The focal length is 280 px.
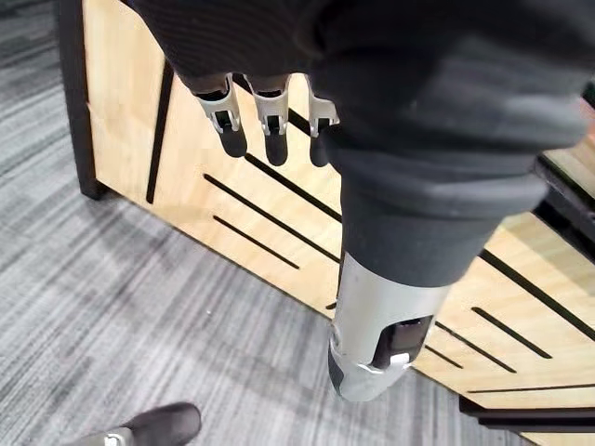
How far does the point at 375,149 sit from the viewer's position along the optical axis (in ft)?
0.172

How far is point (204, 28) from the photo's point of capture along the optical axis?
6.2 cm

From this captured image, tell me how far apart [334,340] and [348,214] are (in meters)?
0.046

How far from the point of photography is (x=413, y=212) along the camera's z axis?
54 mm

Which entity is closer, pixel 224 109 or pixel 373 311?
pixel 373 311

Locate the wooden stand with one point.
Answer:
(116, 129)

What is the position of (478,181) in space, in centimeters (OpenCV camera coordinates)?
(3.1, -0.9, 5.0)

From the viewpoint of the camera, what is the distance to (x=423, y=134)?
45 millimetres

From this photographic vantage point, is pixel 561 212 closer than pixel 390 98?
No

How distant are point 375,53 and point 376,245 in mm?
37

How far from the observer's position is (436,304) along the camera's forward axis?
0.070 metres

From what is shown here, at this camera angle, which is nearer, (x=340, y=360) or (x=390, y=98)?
(x=390, y=98)

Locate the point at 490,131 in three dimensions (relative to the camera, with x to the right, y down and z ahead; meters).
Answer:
(0.028, -0.015, 0.043)

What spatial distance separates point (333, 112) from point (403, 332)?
0.338 feet

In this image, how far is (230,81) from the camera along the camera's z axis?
12.1 cm

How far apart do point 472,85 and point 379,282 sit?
0.043m

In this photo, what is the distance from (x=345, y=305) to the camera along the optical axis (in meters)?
0.080

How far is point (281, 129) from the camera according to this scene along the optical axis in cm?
16.8
